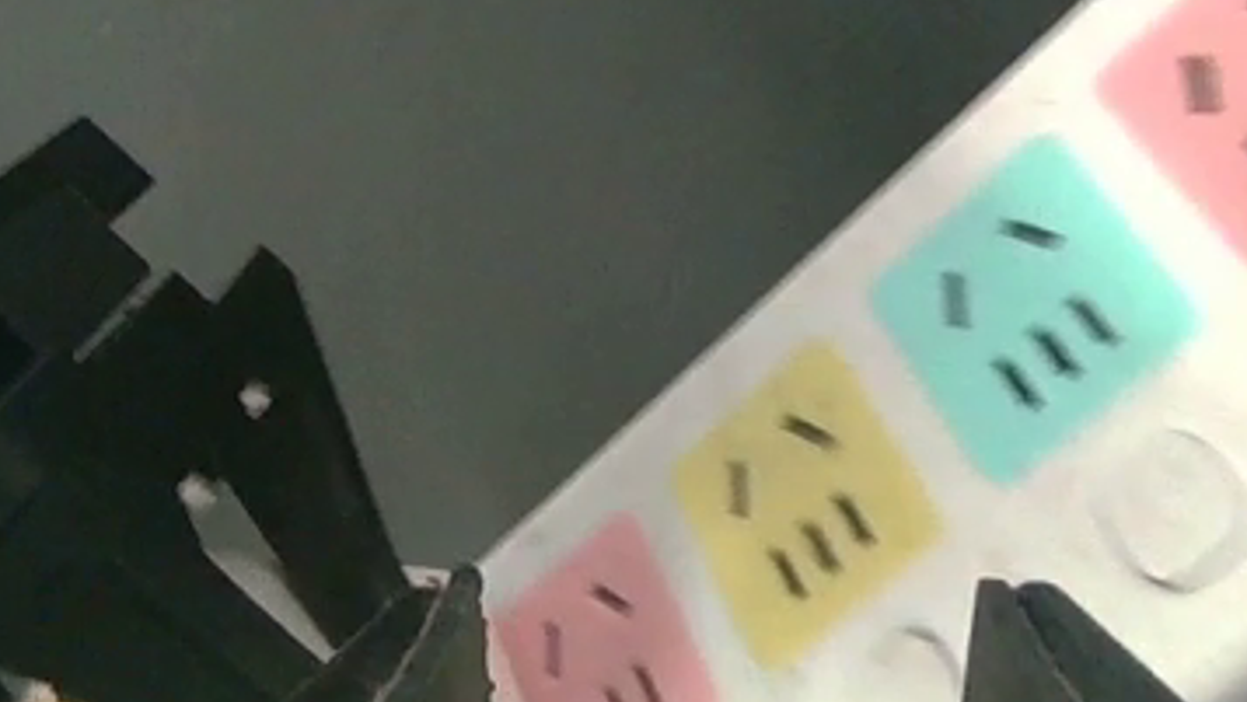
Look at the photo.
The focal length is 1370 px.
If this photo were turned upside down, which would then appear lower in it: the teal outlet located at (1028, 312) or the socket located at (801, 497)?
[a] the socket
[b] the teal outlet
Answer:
[b] the teal outlet
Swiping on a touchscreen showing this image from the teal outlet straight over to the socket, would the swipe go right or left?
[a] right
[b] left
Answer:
[b] left
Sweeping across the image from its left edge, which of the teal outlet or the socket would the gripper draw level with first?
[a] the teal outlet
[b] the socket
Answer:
[b] the socket
